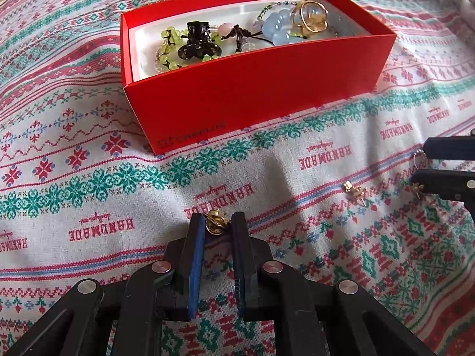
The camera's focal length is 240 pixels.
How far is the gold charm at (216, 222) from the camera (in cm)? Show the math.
Physical span ≈ 1.3 cm
Endpoints: (214, 209), (219, 234)
Apparent span = sqrt((219 - 214)^2 + (234 - 209)^2) = 25 px
Distance from the camera = focal length * physical span / apparent span = 240 * 1.3 / 25 = 12.5 cm
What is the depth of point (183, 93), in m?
0.115
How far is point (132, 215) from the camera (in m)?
0.122
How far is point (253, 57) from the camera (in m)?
0.110
